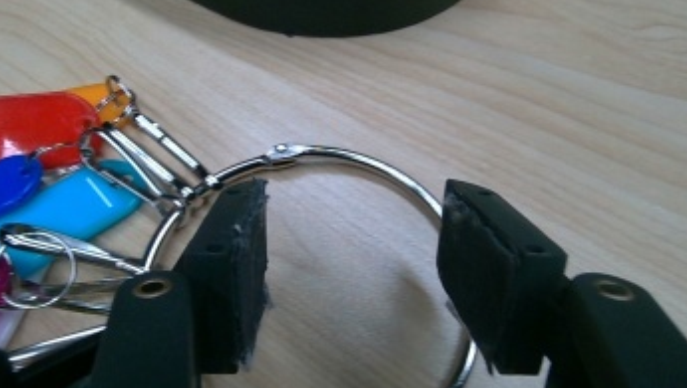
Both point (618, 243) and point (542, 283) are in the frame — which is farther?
point (618, 243)

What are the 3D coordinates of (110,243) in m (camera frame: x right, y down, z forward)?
(-0.065, 0.014, 0.117)

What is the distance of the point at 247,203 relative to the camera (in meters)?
0.086

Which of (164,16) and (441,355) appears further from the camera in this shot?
(164,16)

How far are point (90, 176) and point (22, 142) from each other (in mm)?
24

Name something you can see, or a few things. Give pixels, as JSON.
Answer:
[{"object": "key ring", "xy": [365, 259]}]

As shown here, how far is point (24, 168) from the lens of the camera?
117mm

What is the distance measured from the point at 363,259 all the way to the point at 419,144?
0.044 meters

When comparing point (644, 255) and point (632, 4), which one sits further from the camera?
point (632, 4)

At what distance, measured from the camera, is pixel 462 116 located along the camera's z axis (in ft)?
0.486

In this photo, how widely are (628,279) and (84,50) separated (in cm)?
19.1

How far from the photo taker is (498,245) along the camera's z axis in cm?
7.5

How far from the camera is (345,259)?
120 mm

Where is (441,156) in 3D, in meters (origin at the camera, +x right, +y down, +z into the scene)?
(0.031, -0.012, 0.140)

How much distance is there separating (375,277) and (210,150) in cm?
6.5

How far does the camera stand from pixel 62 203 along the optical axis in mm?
114

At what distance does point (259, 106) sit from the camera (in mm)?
145

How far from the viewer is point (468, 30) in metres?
0.168
